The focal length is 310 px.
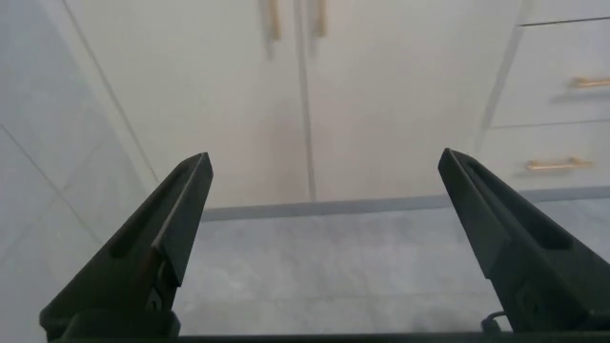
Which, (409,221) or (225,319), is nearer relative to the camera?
(225,319)

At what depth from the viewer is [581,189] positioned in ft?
2.704

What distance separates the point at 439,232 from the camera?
831 mm

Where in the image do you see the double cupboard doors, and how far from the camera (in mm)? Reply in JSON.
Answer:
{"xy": [295, 86], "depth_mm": 587}

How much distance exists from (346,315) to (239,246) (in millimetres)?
330

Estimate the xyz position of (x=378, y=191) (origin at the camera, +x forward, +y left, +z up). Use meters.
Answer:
(0.778, -0.194, -0.045)

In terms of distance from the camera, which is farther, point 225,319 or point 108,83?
point 225,319

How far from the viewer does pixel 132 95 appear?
1.966 feet

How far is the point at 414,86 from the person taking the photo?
0.591m

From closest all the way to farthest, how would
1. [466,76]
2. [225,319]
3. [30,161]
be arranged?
1. [30,161]
2. [466,76]
3. [225,319]

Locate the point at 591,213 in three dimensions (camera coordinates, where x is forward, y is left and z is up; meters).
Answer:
(0.829, -0.787, -0.110)

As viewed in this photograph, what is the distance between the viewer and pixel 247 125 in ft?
2.114

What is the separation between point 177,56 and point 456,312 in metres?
0.773

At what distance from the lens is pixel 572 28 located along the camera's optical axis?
0.524m

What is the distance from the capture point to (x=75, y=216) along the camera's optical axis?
55.3 centimetres

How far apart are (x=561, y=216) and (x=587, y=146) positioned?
23.7 centimetres

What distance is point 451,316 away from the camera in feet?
2.225

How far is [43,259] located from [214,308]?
360mm
